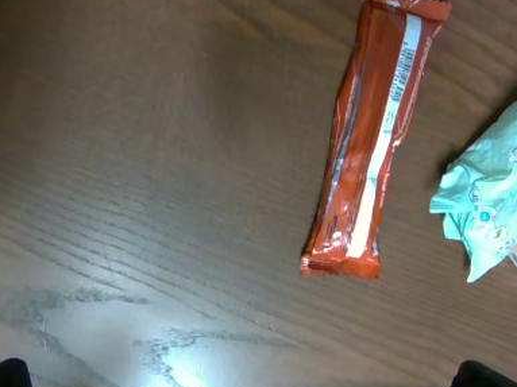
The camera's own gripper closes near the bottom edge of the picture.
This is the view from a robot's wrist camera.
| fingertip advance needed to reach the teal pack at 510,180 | 17.3 centimeters |
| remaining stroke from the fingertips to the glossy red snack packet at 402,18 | 21.2 centimeters |
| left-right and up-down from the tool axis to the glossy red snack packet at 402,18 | 9.5 centimeters to the right / 7.2 centimeters up |
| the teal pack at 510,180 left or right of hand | right |
